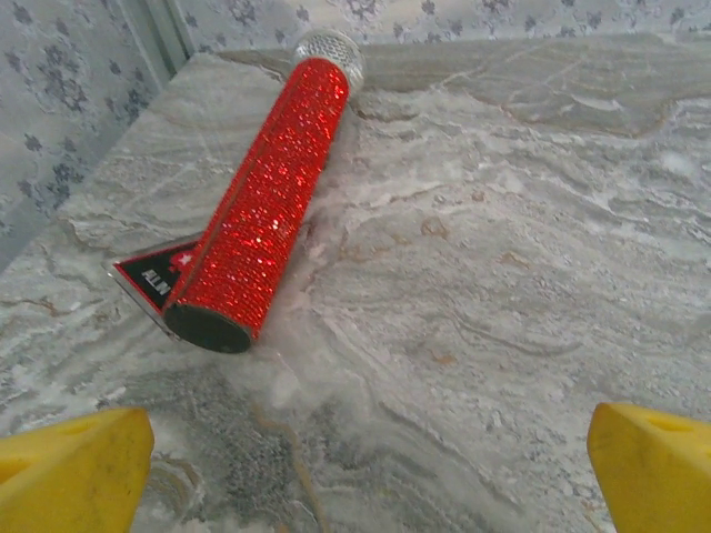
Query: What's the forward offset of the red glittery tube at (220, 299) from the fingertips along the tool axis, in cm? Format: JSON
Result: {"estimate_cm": 7.6}
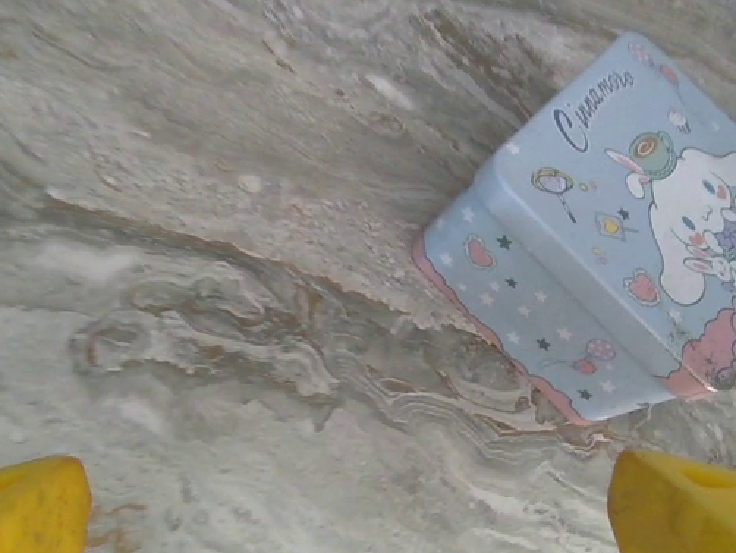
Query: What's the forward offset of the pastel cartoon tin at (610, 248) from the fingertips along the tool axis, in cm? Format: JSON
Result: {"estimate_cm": 14.3}
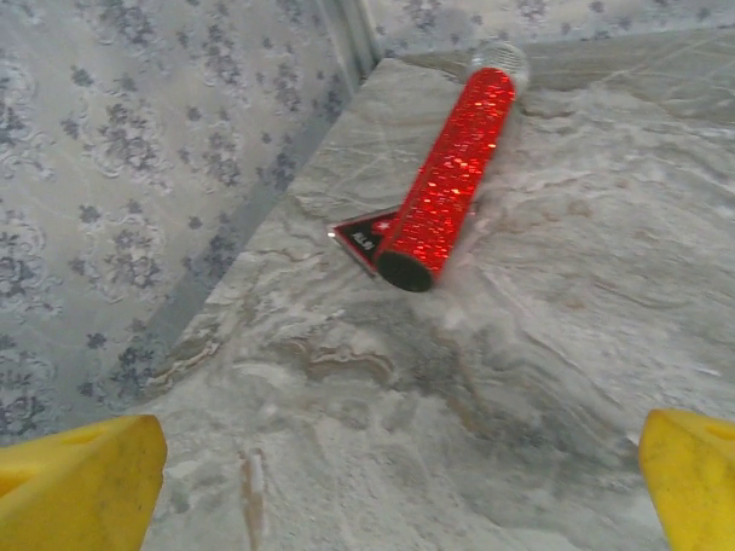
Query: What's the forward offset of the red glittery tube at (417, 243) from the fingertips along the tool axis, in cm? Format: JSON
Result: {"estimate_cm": 17.8}
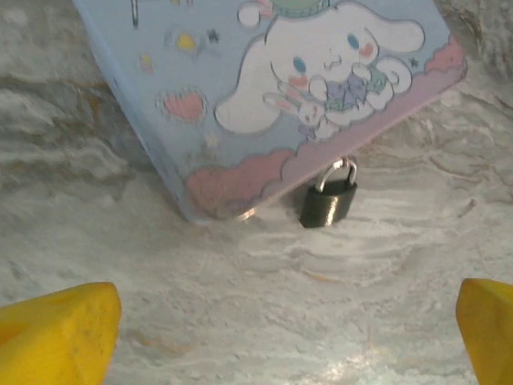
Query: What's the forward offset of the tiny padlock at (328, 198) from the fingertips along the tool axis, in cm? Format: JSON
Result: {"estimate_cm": 11.1}
